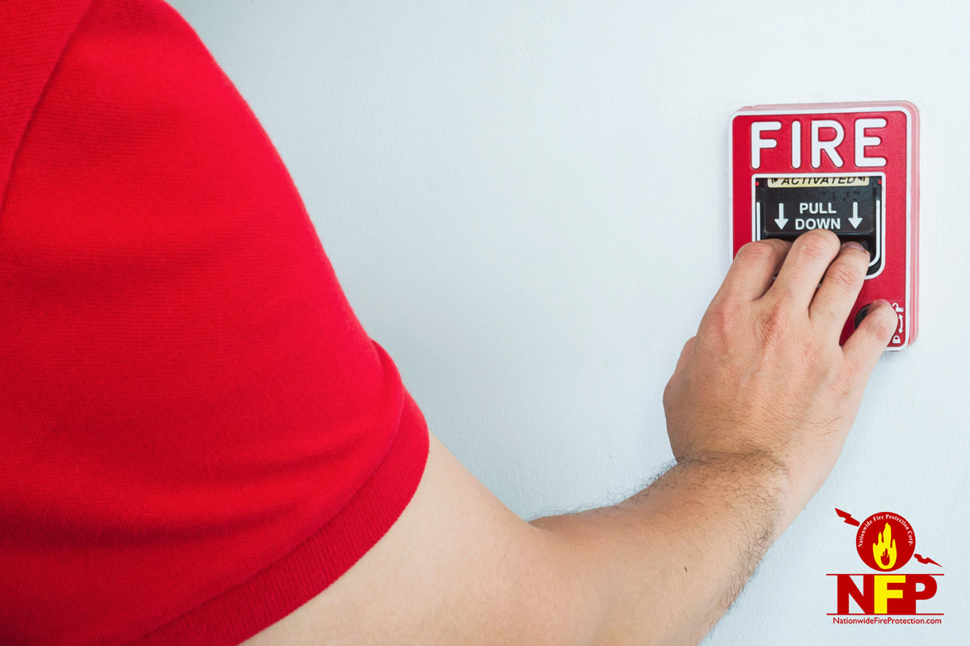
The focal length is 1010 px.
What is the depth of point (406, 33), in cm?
62.2
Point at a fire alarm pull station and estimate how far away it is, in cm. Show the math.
Pixel: (835, 190)
Edge pixels: (753, 106), (917, 329)
Span in pixels = sqrt((917 - 753)^2 + (329 - 106)^2) = 277 px
Physical span ≈ 15.3 cm
Distance = focal length * physical span / span in pixels = 1010 * 15.3 / 277 = 55.8 cm
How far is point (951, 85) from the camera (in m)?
0.554
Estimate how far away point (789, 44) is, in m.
0.569
